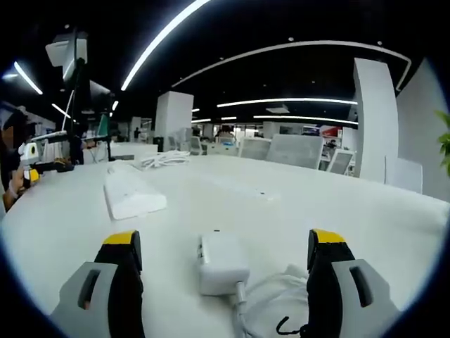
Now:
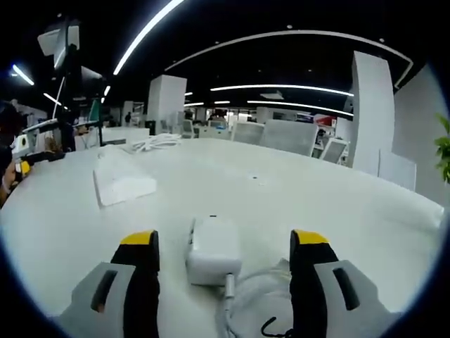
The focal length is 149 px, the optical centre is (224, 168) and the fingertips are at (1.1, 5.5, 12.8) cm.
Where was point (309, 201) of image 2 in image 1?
[315, 213]
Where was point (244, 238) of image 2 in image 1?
[252, 253]
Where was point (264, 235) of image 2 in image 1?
[271, 247]
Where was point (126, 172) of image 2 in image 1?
[136, 187]
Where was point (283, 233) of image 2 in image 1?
[290, 244]
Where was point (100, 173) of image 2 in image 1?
[110, 188]
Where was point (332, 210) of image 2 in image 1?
[339, 221]
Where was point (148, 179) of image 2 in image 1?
[158, 196]
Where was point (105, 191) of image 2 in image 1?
[116, 206]
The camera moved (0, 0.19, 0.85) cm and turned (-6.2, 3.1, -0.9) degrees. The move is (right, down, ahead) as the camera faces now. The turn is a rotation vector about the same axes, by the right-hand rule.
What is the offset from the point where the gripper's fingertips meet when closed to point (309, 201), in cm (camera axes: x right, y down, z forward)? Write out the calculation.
In image 1: (315, 213)
Lens distortion: too large to triangulate
Depth ≈ 23.5 cm
Right of the camera ≈ 15.4 cm
Down from the camera ≈ 6.0 cm
From the fingertips = (right, down, depth) - fingertips = (15.4, 6.0, 23.5) - (1.1, 5.5, 12.8) = (14.3, 0.5, 10.7) cm
Would the fingertips close on that exact spot? no
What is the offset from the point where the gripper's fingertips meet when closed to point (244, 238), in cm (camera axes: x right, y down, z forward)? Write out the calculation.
In image 1: (252, 253)
Lens distortion: too large to triangulate
Depth ≈ 14.4 cm
Right of the camera ≈ 2.1 cm
Down from the camera ≈ 7.4 cm
From the fingertips = (right, down, depth) - fingertips = (2.1, 7.4, 14.4) - (1.1, 5.5, 12.8) = (1.0, 1.9, 1.6) cm
Would the fingertips close on that exact spot? no
